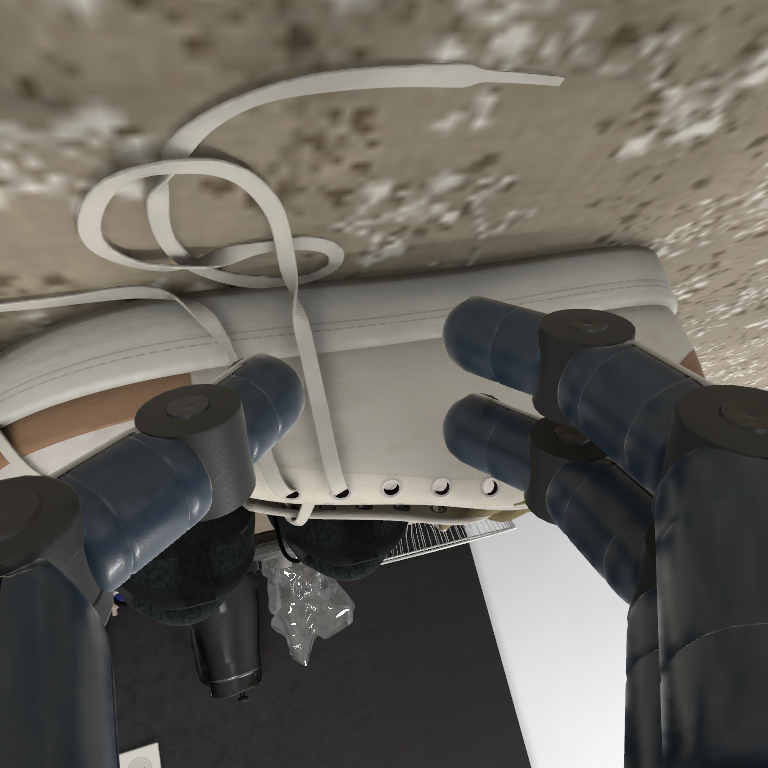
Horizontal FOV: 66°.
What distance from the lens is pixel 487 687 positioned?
1455 mm

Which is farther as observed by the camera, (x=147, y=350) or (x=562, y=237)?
(x=562, y=237)

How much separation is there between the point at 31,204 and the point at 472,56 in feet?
0.345

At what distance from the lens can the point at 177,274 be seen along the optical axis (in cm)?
18.2

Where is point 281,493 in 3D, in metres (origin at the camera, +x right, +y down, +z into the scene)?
(-0.033, 0.035, 0.188)

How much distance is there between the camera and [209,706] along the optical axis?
131.6 centimetres

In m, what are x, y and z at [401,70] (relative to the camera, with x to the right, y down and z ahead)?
(0.004, -0.065, 0.123)

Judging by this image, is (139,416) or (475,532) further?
(475,532)

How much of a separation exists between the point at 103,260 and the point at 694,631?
0.541 ft

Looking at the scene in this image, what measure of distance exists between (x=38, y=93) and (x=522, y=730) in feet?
5.482

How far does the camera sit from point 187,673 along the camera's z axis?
1.327 m

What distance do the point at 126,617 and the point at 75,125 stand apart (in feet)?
4.741

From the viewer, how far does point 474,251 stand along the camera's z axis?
8.55 inches

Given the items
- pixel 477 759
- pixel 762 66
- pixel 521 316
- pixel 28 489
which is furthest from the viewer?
pixel 477 759

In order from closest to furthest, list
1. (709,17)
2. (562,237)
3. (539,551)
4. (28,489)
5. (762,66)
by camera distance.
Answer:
(28,489), (709,17), (762,66), (562,237), (539,551)

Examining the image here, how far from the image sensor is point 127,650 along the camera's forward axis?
131.6 centimetres

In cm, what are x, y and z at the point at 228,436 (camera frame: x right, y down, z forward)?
(-2.7, 0.9, 10.2)

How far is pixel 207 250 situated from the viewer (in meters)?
0.173

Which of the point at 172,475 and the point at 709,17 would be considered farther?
the point at 709,17

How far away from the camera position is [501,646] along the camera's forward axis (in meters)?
1.506

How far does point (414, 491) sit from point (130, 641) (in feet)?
4.504

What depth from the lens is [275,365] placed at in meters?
0.121

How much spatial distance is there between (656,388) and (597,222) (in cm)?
15.4
